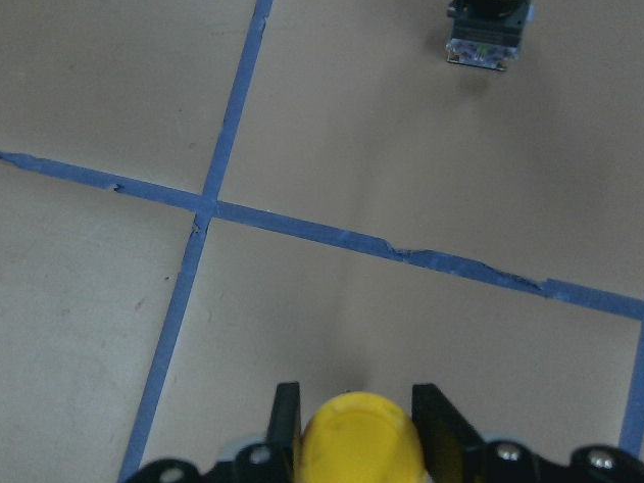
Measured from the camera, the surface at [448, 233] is 25.1 centimeters away.
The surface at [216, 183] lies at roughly 27.5 centimeters from the camera.
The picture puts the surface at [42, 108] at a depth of 30.0 centimeters.
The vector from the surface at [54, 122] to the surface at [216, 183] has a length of 11.7 centimeters.
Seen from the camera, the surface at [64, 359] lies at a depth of 27.4 centimeters.
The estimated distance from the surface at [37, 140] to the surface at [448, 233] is 25.7 centimeters.
